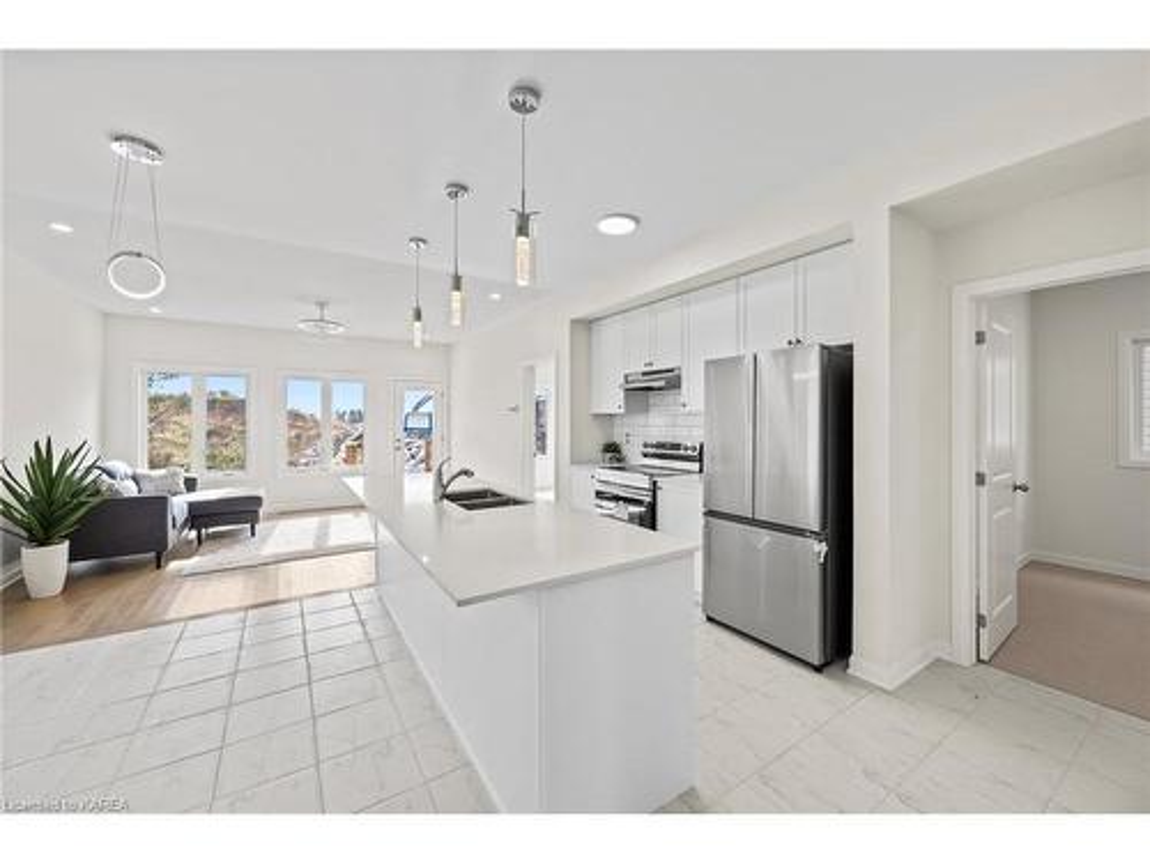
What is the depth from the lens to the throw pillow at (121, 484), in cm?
410.9
